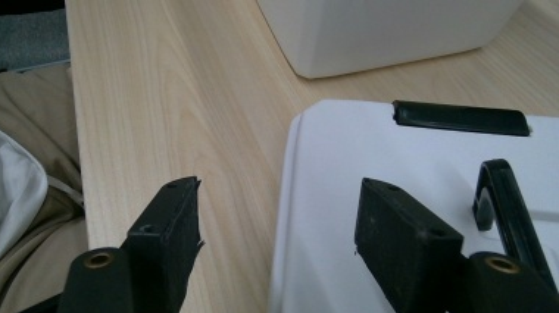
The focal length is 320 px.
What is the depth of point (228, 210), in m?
0.180
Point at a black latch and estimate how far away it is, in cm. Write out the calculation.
Pixel: (459, 119)
Endpoints: (395, 113), (527, 124)
Size in pixels = sqrt((527 - 395)^2 + (124 - 113)^2) = 132 px
True size: about 7.0 cm
Depth = focal length * true size / size in pixels = 320 * 7.0 / 132 = 17.0 cm
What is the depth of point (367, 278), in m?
0.123
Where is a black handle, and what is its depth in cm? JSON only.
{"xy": [502, 193], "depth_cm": 11.0}
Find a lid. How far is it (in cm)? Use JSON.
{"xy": [347, 147], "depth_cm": 16.8}
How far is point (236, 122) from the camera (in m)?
0.213
